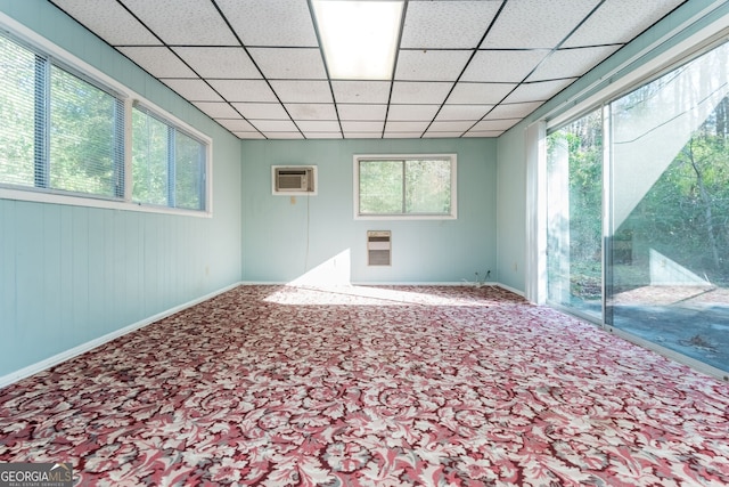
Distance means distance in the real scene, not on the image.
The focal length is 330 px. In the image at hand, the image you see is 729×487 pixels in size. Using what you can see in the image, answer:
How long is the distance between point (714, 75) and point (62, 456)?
173 inches

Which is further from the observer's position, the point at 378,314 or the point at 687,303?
the point at 378,314

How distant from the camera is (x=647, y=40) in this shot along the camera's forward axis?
2.77 meters

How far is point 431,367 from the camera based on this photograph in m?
2.36

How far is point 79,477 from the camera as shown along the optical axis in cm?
128

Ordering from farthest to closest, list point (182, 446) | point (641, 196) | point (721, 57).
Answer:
point (641, 196), point (721, 57), point (182, 446)

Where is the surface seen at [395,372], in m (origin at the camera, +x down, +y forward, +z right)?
(0.90, 2.28, 0.22)

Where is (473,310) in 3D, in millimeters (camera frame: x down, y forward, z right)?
(846, 4102, 1369)

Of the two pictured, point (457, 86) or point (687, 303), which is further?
point (457, 86)

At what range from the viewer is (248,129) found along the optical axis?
5496mm

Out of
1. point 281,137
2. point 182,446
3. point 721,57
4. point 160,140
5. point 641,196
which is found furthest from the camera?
point 281,137

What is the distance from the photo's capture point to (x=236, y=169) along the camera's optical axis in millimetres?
5953

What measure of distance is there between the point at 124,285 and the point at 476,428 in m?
3.30

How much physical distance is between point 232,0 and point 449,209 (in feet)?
15.3

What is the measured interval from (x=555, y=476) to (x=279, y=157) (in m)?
5.92

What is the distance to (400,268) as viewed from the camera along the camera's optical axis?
20.2 ft

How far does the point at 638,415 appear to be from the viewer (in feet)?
5.69

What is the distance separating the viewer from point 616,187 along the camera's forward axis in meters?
3.18

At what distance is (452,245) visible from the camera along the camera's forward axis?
607cm

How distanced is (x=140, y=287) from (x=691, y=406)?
14.7 ft

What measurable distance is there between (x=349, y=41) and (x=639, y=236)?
3147 mm

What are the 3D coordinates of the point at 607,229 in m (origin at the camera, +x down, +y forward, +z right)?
(-0.14, 3.26, 2.44)

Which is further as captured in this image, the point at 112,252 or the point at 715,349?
the point at 112,252
